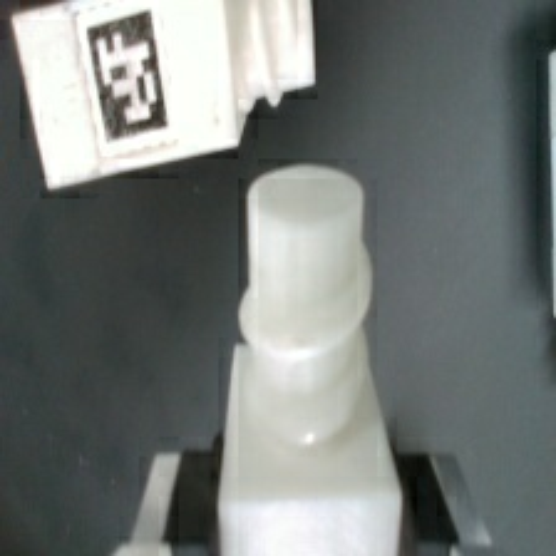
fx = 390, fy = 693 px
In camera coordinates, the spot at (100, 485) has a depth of 0.193 metres.
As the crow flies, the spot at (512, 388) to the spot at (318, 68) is 0.119 metres.
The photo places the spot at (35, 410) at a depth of 0.184 metres.
